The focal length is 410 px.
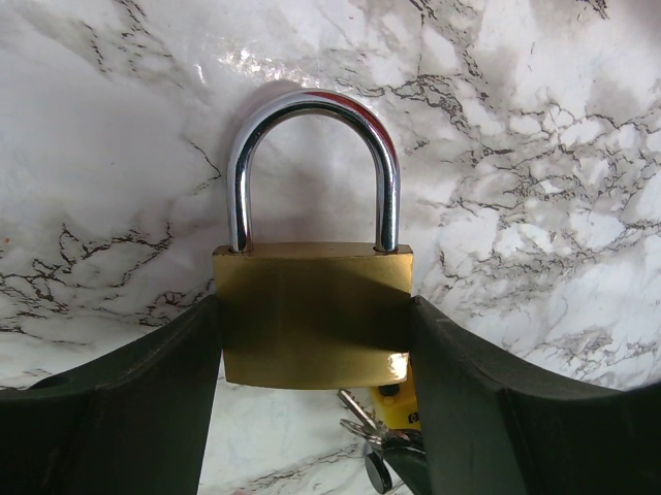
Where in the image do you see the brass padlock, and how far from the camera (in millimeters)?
(310, 299), 132 millimeters

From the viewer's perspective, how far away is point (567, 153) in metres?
0.218

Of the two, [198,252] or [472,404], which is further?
[198,252]

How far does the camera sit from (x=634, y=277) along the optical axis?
33.9 cm

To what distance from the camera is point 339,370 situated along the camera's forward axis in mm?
141

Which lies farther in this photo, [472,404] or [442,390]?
[442,390]

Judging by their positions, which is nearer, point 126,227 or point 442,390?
point 442,390

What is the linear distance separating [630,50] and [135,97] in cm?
23.6

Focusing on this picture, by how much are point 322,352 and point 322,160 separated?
0.068m

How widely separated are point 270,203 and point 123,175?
48 mm

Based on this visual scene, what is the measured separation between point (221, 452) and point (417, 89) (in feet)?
0.594

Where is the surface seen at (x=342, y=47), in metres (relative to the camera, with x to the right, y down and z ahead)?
(0.003, -0.068, 0.133)

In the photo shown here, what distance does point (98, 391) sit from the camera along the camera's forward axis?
0.066m

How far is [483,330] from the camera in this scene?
10.05 inches

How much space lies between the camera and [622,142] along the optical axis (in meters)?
0.240

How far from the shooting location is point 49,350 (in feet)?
0.424

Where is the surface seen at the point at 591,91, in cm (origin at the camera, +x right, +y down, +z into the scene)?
(13.2, -8.3, 20.5)

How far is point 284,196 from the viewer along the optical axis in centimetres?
14.7
